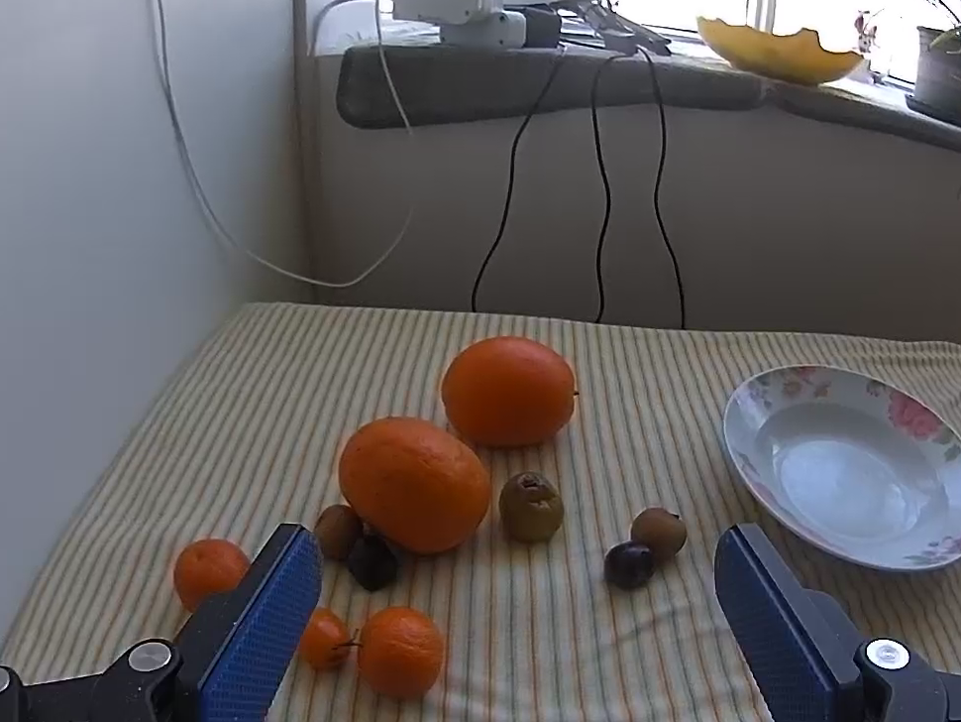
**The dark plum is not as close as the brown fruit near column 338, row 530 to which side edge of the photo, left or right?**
left

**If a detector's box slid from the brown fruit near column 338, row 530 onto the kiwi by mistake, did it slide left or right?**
right

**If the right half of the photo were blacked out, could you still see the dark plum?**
no

